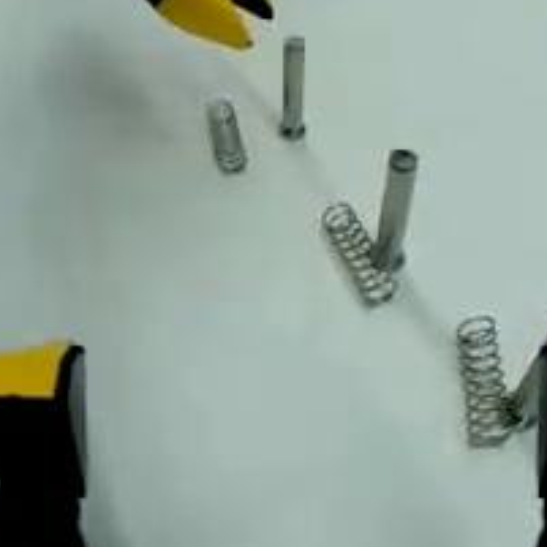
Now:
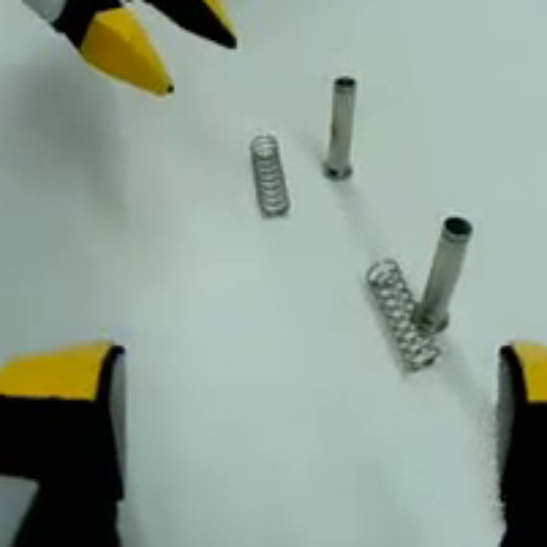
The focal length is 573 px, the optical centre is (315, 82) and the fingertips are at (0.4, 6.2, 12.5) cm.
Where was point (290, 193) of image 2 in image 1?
[247, 151]
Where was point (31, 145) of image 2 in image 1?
out of view
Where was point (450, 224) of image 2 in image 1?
[396, 156]
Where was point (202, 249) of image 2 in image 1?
[164, 209]
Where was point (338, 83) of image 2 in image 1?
[288, 47]
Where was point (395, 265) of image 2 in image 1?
[349, 207]
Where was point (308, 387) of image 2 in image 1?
[270, 328]
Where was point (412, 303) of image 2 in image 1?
[367, 242]
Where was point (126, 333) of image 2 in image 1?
[88, 313]
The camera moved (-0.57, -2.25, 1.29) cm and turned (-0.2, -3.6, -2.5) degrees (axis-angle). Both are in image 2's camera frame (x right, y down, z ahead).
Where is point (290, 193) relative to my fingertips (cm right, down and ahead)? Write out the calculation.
Same point in image 1: (247, 151)
Lens distortion: small
With the camera's turn undone = (247, 151) rotated by (0.2, 3.6, 2.5) degrees = (280, 146)
Disparity in y = 146 − 193 = -47 px
Pixels from centre = 146 − 82 = 64 px
Depth = (focal length × move down − pixels from centre × move ahead) / disparity = (573 × (-2.25) − 64 × 1.29) / (-47) = (-1289.25 − 82.56) / (-47) = -1371.81 / (-47) = 29.2 cm
Right of the camera = (x − centre x) × depth / focal length = (290 − 315) × 29.2 / 573 = -1.3 cm
Down from the camera = (y − centre y) × depth / focal length = (193 − 82) × 29.2 / 573 = 5.7 cm
Offset = (right, down, depth) − fingertips = (-1.3, 5.7, 29.2) − (0.4, 6.2, 12.5) = (-1.7, -0.5, 16.7) cm
Would the fingertips close on that exact spot? no
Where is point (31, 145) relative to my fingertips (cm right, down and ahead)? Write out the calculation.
Same point in image 1: out of view, so can't triangulate
Depth by eye ≈ 31.4 cm
Right of the camera ≈ -17.1 cm
Down from the camera ≈ 3.8 cm
Offset = (right, down, depth) − fingertips = (-17.1, 3.8, 31.4) − (0.4, 6.2, 12.5) = (-17.5, -2.4, 18.9) cm
Would the fingertips close on that exact spot? no
